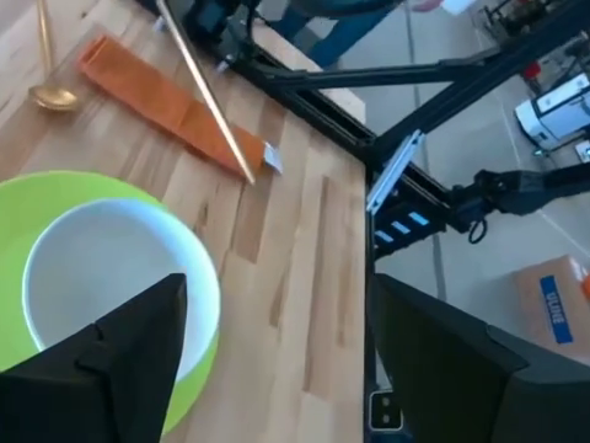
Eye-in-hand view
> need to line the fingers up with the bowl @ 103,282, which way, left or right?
left
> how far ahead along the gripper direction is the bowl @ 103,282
0.207 metres
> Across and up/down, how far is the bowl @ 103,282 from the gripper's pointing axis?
left 0.135 metres, down 0.107 metres
